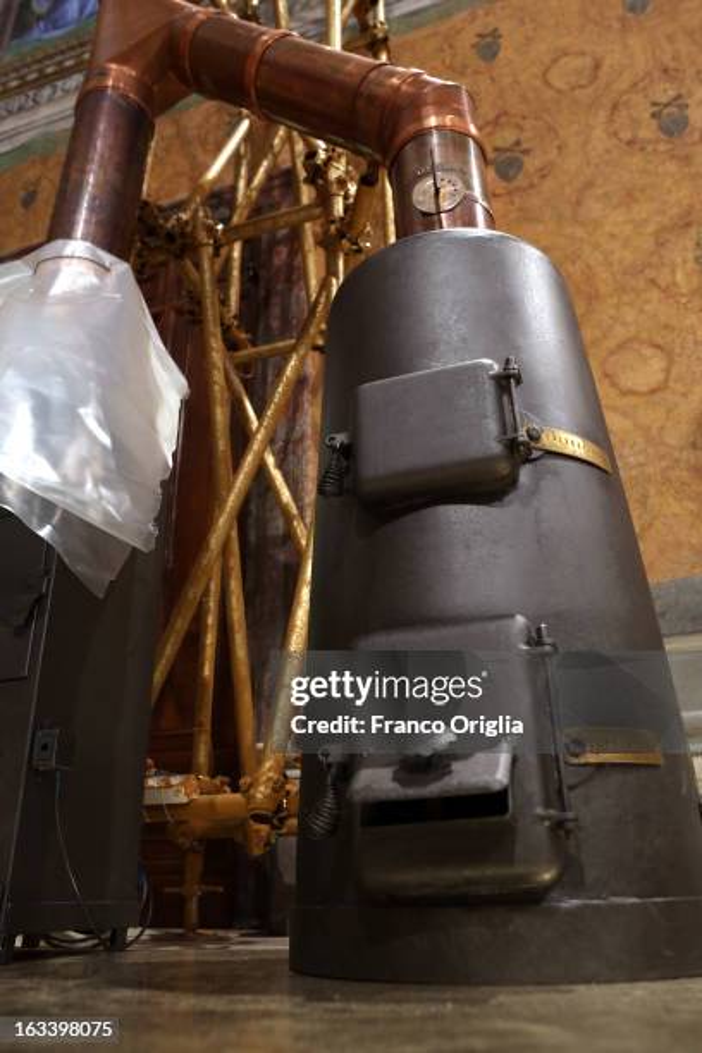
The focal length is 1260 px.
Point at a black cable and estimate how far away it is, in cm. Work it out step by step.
Location: (69, 868)
Edge pixels: (55, 769), (105, 950)
Size in the image = √((105 - 55)² + (950 - 769)²) = 188 px
Physical size ≈ 27.6 cm
Depth = focal length · physical size / size in the image = 1260 · 27.6 / 188 = 185.0 cm
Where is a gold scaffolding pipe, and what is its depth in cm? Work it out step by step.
Location: (221, 496)
Edge pixels: (200, 212), (246, 769)
Size in the image = √((246 - 200)² + (769 - 212)²) = 559 px
Physical size ≈ 111.5 cm
Depth = focal length · physical size / size in the image = 1260 · 111.5 / 559 = 251.3 cm
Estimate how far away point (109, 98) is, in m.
2.316
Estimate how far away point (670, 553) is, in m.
2.445
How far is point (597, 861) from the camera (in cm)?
146.2
